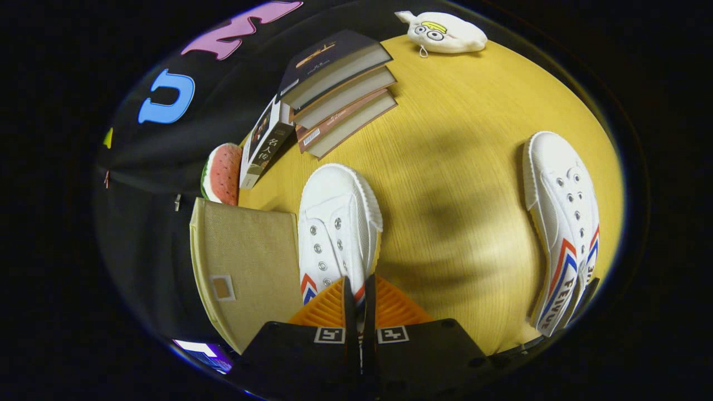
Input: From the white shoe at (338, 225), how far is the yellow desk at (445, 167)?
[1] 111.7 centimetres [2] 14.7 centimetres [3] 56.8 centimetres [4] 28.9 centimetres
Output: [2]
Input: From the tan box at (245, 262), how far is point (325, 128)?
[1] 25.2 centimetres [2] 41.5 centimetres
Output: [1]
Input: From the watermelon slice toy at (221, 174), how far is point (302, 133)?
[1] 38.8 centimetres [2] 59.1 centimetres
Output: [1]
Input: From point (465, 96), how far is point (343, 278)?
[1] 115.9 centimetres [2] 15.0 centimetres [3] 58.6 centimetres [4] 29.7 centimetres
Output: [4]
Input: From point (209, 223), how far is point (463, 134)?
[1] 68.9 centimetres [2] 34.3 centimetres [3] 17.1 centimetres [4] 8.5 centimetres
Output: [2]
